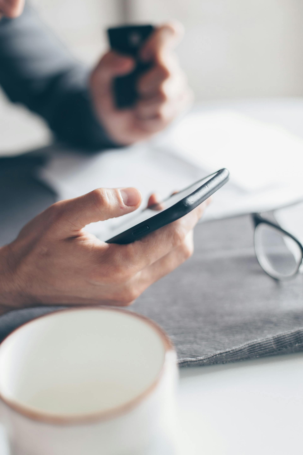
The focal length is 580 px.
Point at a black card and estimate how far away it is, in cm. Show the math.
Pixel: (131, 48)
Endpoints: (126, 107), (131, 26)
Size in the image = √((131 − 126)² + (107 − 26)²) = 81 px
Actual size ≈ 8.3 cm
Depth = focal length × actual size / size in the image = 580 × 8.3 / 81 = 59.4 cm
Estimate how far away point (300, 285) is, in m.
0.371
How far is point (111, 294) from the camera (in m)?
0.328
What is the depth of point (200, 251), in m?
0.427
